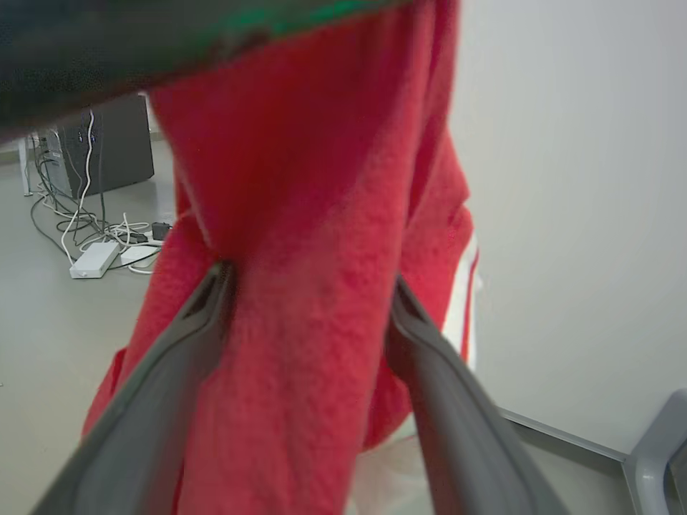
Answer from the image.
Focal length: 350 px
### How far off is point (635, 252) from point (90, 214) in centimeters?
175

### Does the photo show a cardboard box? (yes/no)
no

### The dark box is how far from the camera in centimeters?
168

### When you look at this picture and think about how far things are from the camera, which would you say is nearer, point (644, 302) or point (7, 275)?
point (644, 302)

